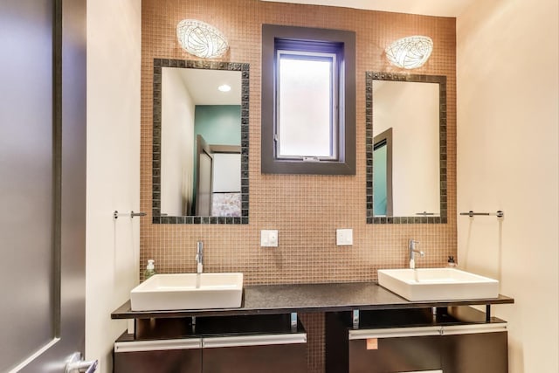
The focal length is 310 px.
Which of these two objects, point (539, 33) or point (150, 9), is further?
point (150, 9)

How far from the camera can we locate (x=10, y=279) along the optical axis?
582mm

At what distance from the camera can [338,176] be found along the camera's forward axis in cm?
209

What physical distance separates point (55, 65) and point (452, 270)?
227cm

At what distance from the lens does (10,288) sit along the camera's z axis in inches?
23.0

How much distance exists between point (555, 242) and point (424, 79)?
128cm

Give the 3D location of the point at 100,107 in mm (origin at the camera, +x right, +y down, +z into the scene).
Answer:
(-783, -343, 1347)

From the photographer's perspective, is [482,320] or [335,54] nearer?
[482,320]

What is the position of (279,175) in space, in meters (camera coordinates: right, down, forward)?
(0.00, -0.08, 2.04)

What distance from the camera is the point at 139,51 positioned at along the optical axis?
1921 millimetres

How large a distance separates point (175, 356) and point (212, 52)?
1.75 meters

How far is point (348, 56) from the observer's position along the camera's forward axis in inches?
83.0

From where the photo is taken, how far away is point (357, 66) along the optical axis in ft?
6.98

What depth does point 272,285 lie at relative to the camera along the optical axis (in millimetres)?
1991

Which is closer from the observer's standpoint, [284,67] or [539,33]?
[539,33]

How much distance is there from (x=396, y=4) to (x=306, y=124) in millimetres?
996

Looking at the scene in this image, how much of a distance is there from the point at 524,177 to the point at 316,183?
114 cm

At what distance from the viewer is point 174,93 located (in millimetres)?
2010

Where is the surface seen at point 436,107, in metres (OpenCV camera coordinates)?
(1.12, -0.57, 2.20)

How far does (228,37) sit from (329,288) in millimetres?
1736

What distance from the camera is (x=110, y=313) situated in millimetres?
1470
